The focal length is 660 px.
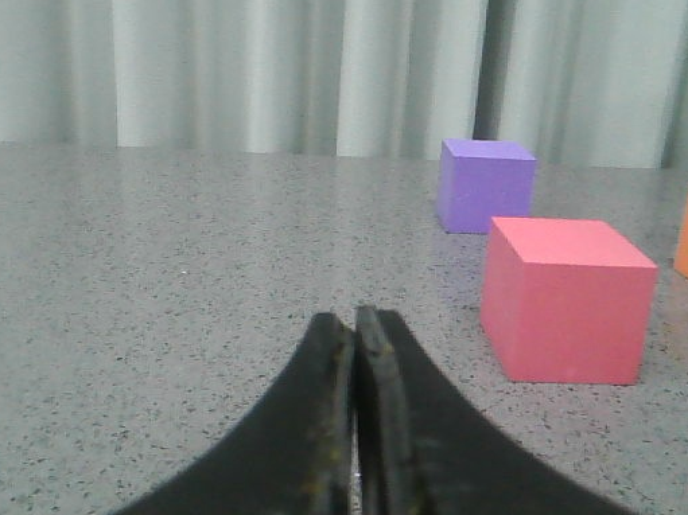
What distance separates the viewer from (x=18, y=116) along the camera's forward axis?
667mm

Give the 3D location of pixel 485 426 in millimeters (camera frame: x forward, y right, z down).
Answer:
(78, 16, 19)

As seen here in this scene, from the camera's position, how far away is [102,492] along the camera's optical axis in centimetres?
23.7

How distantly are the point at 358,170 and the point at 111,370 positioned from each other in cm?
38.6

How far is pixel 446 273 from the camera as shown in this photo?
0.422 meters

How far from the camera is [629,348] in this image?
1.013ft

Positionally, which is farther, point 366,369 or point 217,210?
point 217,210

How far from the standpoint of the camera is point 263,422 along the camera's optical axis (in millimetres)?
79

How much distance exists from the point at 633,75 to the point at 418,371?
67.7 centimetres

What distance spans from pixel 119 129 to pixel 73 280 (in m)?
0.328

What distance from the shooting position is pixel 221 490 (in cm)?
6.4

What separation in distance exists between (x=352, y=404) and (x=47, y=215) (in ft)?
1.448

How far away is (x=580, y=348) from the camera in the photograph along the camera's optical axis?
1.011 feet

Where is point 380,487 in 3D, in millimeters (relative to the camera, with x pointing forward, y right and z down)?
(88, 5, 29)

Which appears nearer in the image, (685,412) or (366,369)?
(366,369)

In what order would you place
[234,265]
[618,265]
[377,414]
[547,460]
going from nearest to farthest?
[377,414] < [547,460] < [618,265] < [234,265]

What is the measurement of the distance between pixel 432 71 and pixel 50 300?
44.2 centimetres

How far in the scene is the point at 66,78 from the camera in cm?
67.5

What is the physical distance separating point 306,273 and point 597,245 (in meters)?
0.174

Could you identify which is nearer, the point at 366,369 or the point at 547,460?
the point at 366,369

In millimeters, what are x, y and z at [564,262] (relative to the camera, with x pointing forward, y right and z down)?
(293, 97, 2)

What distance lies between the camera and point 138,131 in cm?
67.5

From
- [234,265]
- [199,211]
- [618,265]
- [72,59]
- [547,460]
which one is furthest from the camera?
[72,59]
